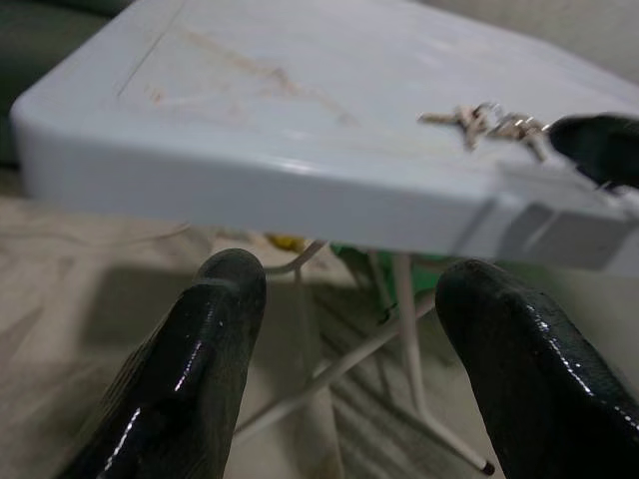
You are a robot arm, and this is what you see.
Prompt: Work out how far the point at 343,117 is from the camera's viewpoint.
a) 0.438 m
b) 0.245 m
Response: b)

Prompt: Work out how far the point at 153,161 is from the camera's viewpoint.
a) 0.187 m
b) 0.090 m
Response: a)

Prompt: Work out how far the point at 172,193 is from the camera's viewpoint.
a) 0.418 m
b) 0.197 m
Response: b)

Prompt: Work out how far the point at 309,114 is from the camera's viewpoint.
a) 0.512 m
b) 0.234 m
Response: b)

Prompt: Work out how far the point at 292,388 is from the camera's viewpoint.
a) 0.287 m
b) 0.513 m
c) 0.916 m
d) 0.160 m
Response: c)

